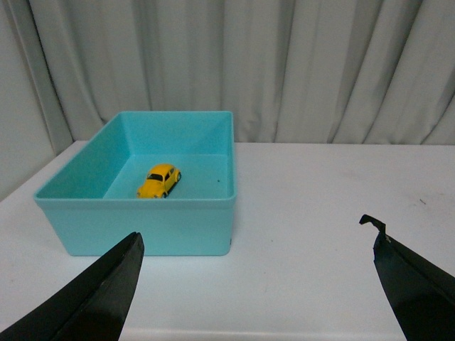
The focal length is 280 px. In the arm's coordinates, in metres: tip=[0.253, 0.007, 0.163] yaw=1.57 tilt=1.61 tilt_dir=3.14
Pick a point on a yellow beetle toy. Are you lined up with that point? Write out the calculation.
Yellow beetle toy: at (159, 180)
Where the gripper would land if lowered vertically: below the picture
Error right in the picture ≈ -0.121 m
Error up in the picture ≈ 0.357 m
Picture right, in the arm's axes = (cos(yaw), sin(yaw)) = (cos(1.57), sin(1.57)) = (0.001, 1.000)
Picture up, in the arm's axes = (-sin(yaw), cos(yaw)) = (-1.000, 0.001)
Move = error right × picture right + error up × picture up = -0.121 × (0.001, 1.000) + 0.357 × (-1.000, 0.001) = (-0.357, -0.121) m
New position = tip + move = (0.253, 0.007) + (-0.357, -0.121) = (-0.104, -0.114) m
Length of the move = √((-0.357)² + (-0.121)²) = 0.377 m
Lined up (within 0.02 m)? 0.377 ≥ 0.02, so no
